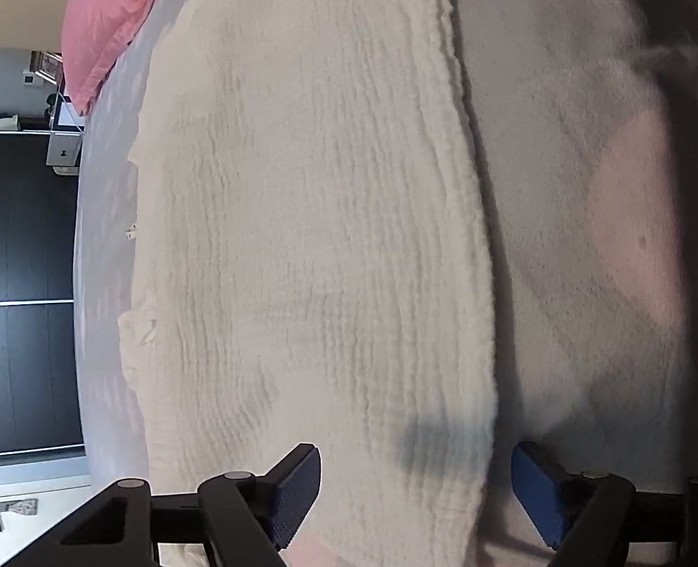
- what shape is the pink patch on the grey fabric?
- it's rounded, like part of a big circle or oval.
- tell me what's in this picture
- a sideways view of a crinkly cream cloth spread out next to soft grey fabric, with a black gripper reaching in and a pink pillow off in the corner.
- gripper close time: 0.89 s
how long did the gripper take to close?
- 0.89 s
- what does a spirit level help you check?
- whether a surface is level or plumb
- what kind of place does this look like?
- a bedroom, on a bed
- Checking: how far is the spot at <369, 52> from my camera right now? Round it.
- ~18 cm.
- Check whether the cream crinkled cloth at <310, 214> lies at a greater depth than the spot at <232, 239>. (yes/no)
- No.
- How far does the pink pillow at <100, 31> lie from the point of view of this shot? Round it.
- ~93 cm.
